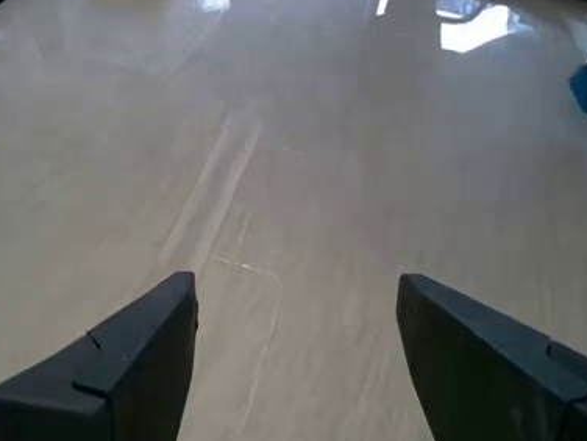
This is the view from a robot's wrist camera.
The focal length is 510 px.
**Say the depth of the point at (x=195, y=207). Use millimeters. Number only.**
303

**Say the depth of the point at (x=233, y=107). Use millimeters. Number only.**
369

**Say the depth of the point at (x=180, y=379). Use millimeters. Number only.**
90

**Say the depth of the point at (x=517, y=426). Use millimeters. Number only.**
70

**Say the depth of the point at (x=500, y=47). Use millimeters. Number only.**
469

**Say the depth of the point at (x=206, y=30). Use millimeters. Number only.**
432

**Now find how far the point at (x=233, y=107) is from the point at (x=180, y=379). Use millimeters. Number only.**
301

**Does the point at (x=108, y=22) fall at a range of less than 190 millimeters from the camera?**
No

